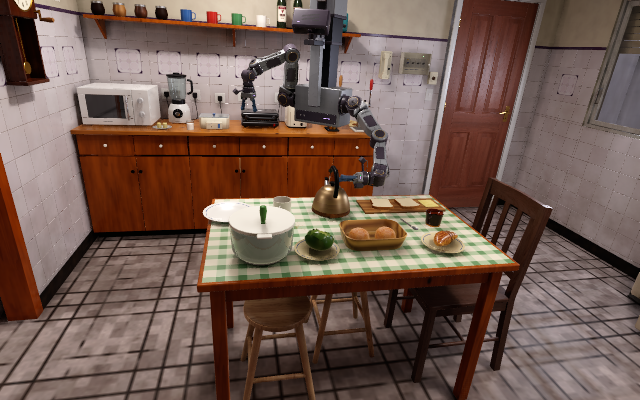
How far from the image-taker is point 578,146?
329.6cm

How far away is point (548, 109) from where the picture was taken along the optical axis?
3609 millimetres

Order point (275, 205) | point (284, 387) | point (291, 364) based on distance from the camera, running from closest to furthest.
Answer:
point (275, 205) < point (284, 387) < point (291, 364)

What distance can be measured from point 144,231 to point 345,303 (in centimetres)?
176.2

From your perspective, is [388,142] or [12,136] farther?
[388,142]

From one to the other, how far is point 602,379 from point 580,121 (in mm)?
2277

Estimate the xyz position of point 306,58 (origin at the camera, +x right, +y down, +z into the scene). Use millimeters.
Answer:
(-115, -1202, 3151)

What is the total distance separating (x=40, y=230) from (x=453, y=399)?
2407mm

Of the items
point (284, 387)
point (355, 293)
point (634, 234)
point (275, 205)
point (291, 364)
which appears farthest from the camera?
point (634, 234)

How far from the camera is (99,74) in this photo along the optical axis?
289.6 centimetres

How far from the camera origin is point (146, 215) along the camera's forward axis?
113.58 inches

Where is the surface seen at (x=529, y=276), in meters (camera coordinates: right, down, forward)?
(1.575, 0.575, 2.788)

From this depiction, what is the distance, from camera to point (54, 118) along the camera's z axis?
233.7 cm

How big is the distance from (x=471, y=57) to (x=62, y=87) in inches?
128.85

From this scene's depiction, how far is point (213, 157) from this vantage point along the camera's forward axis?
9.240ft

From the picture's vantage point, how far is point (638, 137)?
2815 mm

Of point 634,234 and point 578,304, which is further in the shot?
point 634,234

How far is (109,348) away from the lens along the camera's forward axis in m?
1.910

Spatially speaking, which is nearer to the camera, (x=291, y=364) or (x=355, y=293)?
(x=291, y=364)

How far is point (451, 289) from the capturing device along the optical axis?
1784 mm

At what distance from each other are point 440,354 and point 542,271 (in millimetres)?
1401

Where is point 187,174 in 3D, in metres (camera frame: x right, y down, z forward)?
(-1.010, -0.194, 2.827)

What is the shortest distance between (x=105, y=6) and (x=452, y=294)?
3.062 meters
